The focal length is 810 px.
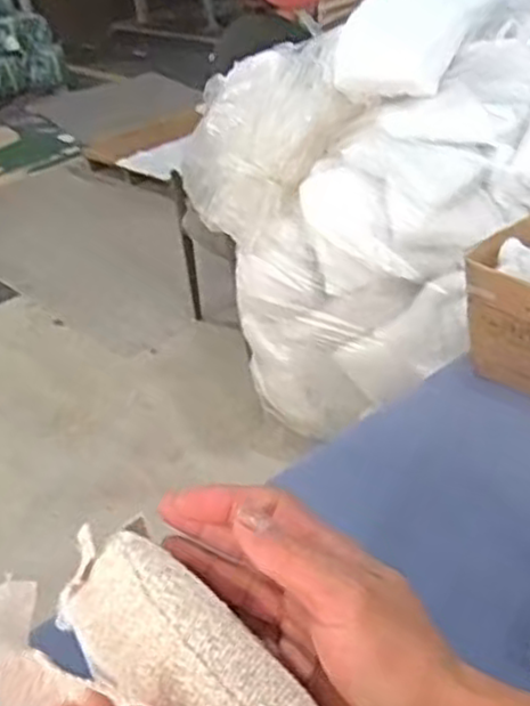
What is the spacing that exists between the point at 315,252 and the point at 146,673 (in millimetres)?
1589

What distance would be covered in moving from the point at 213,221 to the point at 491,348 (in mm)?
909

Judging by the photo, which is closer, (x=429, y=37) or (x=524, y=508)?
(x=524, y=508)

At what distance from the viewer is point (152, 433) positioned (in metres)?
2.658

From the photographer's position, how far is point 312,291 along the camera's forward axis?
1.892m

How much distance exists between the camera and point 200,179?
199.8 cm

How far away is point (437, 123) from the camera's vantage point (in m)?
1.737

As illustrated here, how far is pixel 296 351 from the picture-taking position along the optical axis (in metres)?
2.052

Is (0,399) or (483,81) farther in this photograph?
(0,399)

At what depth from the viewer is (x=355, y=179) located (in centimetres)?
177.5

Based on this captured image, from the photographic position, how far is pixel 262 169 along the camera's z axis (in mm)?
1874

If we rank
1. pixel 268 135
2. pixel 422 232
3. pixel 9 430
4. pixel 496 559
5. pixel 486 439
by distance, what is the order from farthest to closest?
1. pixel 9 430
2. pixel 268 135
3. pixel 422 232
4. pixel 486 439
5. pixel 496 559

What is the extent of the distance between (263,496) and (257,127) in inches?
66.90

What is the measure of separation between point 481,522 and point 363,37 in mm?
1292

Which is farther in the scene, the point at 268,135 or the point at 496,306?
the point at 268,135

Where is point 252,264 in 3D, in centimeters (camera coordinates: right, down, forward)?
(-2.5, -21.0, 194.4)

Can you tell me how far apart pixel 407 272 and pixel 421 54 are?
0.495 metres

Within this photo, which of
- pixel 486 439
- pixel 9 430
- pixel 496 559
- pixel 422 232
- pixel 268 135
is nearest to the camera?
pixel 496 559

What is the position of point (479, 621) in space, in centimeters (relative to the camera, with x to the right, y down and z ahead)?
(23.4, 29.3, 84.8)

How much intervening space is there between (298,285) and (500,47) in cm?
69.3

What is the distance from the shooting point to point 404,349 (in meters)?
1.849

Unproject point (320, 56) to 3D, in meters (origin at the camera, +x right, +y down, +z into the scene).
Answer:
(0.143, -0.730, 2.030)

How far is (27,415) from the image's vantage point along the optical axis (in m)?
2.823
